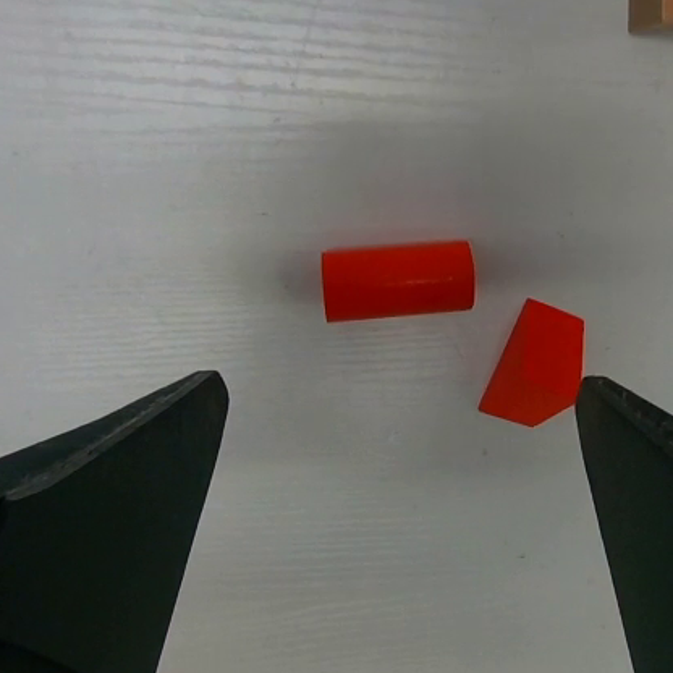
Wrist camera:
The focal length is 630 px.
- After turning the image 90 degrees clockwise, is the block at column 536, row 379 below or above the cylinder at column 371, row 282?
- Below
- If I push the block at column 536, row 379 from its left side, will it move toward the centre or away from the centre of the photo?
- Away from the centre
